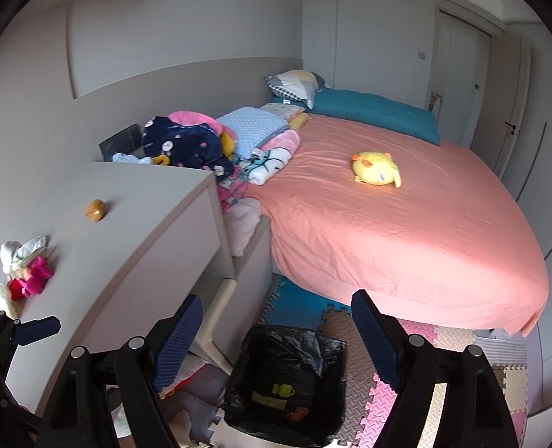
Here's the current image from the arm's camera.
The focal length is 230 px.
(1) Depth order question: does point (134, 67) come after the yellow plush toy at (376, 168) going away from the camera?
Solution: nope
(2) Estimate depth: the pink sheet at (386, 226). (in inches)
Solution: I'd estimate 27.6 in.
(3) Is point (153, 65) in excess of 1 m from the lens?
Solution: nope
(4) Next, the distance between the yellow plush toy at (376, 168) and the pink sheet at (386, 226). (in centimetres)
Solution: Around 26.9 cm.
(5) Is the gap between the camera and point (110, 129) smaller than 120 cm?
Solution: yep
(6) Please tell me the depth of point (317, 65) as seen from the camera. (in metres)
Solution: I'd estimate 2.225 m.
